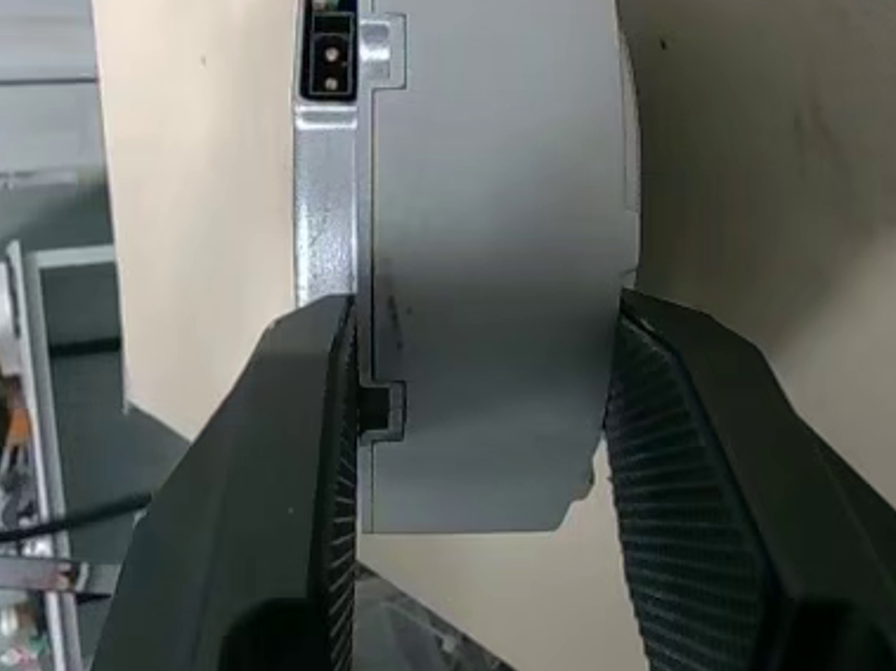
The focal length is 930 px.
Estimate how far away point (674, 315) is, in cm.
8.2
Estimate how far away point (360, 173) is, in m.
0.09
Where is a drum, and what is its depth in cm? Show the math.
Pixel: (485, 126)
Opposite edges: (296, 189), (639, 189)
Size in the image = 639 − 296 = 343 px
Actual size ≈ 3.5 cm
Depth = focal length × actual size / size in the image = 930 × 3.5 / 343 = 9.5 cm
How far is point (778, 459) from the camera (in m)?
0.07
